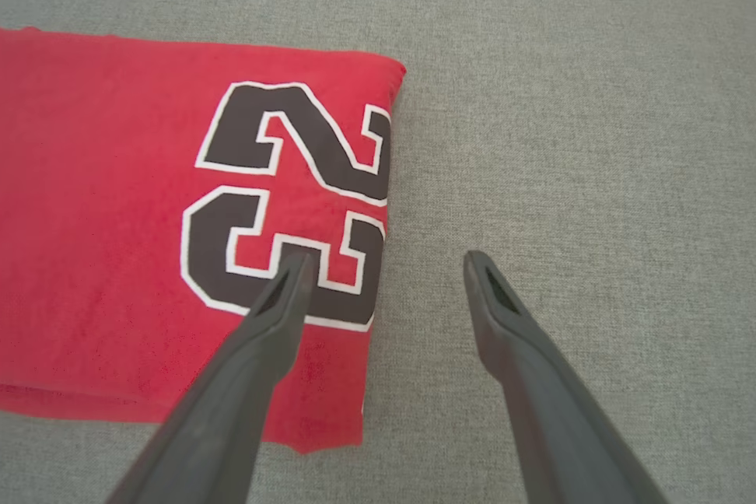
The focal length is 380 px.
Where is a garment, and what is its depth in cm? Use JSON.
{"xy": [57, 217], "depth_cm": 13.7}
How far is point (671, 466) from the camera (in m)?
0.145
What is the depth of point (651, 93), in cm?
19.1
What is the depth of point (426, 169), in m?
0.174
